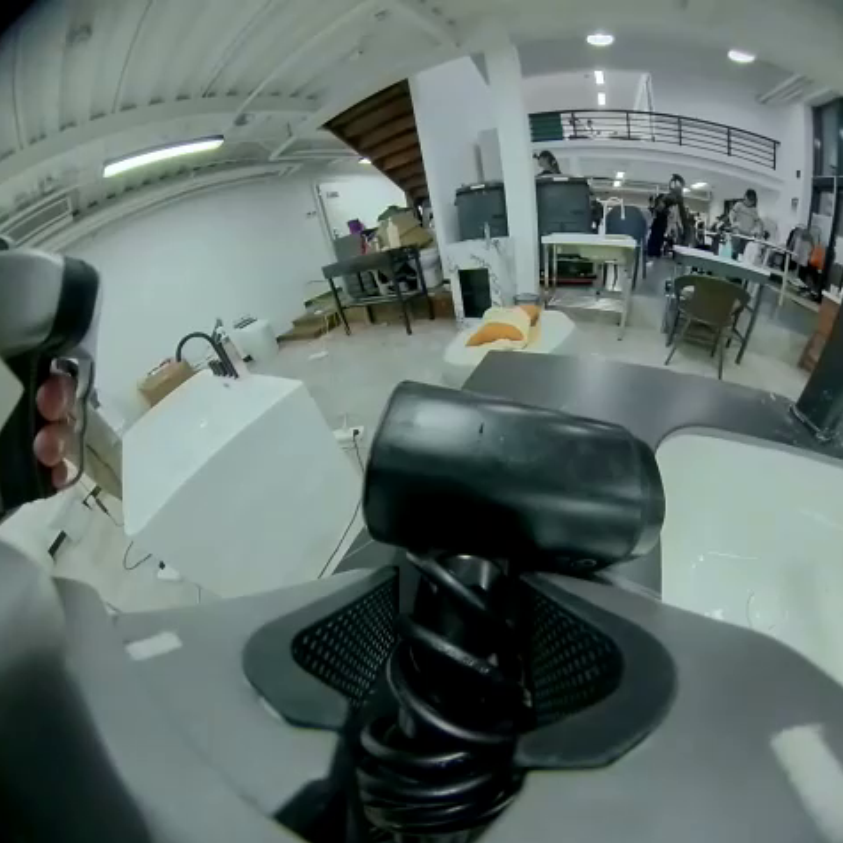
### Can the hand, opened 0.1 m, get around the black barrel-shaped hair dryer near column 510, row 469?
yep

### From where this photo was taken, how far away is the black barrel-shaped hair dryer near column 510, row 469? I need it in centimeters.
9.3 cm

